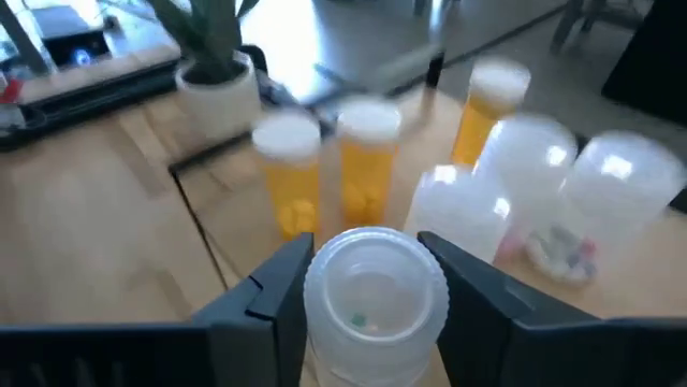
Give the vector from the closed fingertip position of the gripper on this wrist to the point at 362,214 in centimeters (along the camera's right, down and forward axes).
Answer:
(-0.1, -0.9, 6.5)

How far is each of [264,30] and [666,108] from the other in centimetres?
269.3

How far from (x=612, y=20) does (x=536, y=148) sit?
303.3cm

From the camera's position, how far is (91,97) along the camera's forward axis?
0.514m

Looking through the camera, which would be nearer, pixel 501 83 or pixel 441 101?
pixel 501 83

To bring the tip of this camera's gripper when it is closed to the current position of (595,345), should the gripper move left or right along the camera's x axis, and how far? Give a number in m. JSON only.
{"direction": "right", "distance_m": 0.021}

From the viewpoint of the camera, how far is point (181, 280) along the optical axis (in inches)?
12.66

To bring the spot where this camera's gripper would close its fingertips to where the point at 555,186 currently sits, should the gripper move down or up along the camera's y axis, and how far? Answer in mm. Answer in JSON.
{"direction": "up", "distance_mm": 22}

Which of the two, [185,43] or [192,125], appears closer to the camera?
[185,43]

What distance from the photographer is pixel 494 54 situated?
2522mm

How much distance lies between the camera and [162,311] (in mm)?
300

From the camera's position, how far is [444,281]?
0.086 metres

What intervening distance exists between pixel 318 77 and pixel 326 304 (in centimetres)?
232.6

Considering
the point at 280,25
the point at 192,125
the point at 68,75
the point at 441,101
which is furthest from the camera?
the point at 280,25

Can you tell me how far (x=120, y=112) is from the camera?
19.94 inches

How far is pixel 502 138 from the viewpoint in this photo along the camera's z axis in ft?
0.460

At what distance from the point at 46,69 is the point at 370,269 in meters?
0.753

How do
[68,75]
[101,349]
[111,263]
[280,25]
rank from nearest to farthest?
[101,349] < [111,263] < [68,75] < [280,25]

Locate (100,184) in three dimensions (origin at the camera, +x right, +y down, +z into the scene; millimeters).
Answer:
(-282, -12, 405)

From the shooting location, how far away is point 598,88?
2.198 metres

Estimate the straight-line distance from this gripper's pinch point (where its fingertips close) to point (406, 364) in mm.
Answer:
35

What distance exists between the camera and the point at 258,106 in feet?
1.605

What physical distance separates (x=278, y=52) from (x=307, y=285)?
2.700 meters

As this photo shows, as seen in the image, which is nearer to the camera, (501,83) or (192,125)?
(501,83)

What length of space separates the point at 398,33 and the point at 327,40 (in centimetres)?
56.9

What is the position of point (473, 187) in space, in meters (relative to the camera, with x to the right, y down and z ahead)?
(0.046, -0.002, 0.122)

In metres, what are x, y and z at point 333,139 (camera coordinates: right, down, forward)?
(-0.006, -0.036, 0.229)
